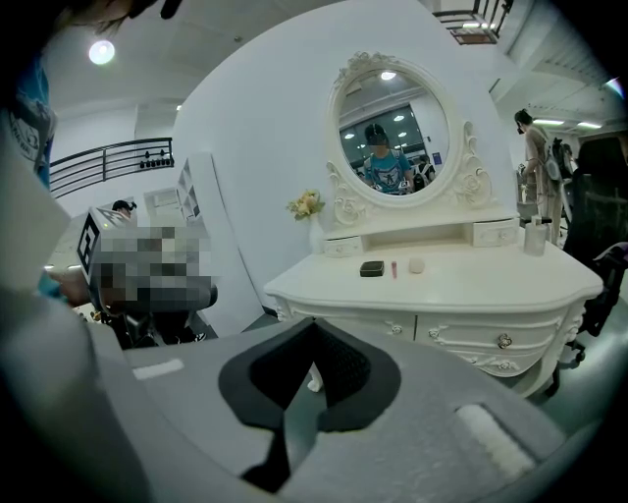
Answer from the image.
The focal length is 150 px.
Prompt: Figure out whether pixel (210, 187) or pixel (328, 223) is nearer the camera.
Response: Pixel (328, 223).

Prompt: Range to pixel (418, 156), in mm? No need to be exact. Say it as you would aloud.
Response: Four hundred sixty-two millimetres.

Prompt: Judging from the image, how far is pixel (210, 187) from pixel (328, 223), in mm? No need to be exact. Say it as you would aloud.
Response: One thousand two hundred ninety-six millimetres.

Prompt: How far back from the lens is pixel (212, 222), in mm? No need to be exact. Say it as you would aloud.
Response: One thousand two hundred seventy-four millimetres.

